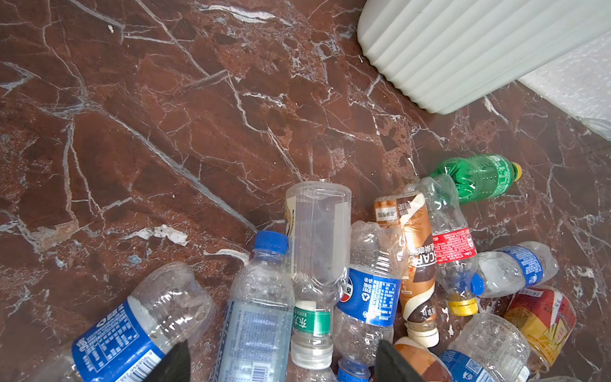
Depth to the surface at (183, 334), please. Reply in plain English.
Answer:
The surface at (183, 334) appears at a camera distance of 18.6 cm.
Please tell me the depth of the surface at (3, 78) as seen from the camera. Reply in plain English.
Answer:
The camera is separated from the surface at (3, 78) by 22.3 cm.
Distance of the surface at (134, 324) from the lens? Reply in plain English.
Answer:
The surface at (134, 324) has a depth from the camera of 17.3 cm.
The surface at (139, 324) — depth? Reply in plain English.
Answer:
From the look of it, the surface at (139, 324) is 17.4 cm from the camera.
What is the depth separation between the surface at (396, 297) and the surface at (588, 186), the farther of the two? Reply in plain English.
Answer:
Relative to the camera, the surface at (588, 186) is deeper than the surface at (396, 297) by 34.9 cm.
